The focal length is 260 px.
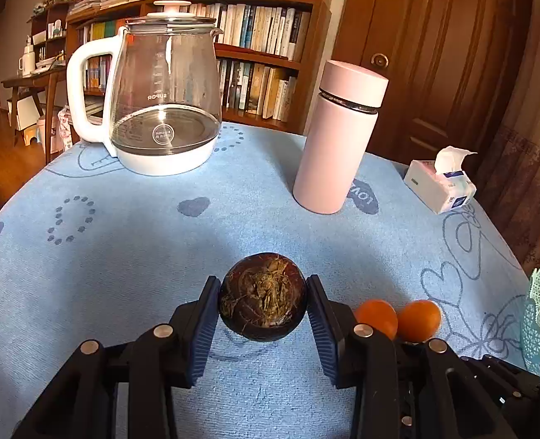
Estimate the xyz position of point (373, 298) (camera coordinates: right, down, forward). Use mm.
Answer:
(92, 70, 207)

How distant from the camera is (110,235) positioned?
0.195m

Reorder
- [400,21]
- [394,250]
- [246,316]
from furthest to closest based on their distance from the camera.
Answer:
[400,21] → [394,250] → [246,316]

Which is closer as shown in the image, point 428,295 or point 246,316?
point 246,316

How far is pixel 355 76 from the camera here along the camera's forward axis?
7.36 inches

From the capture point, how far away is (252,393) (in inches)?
5.31

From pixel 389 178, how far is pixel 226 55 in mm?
814

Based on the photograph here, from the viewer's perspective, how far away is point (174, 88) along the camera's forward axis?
23.4cm

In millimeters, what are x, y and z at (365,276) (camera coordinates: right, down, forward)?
(90, 53, 225)

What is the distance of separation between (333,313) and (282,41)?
3.273ft

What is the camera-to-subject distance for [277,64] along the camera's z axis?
0.805 m

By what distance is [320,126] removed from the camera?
0.761 ft

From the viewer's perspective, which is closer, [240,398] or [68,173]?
[240,398]

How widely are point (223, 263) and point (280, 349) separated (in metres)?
0.084

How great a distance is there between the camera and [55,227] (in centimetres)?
17.9

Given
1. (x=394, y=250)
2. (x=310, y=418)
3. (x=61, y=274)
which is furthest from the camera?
(x=394, y=250)

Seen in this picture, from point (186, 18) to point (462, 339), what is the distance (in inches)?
16.68

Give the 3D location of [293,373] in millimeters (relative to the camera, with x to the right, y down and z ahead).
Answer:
(17, 104, 150)

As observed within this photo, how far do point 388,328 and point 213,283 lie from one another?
128mm

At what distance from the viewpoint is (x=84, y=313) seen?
0.140 metres

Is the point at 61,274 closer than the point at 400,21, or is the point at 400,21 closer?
the point at 61,274

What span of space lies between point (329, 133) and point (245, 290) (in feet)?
0.587

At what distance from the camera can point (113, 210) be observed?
217mm
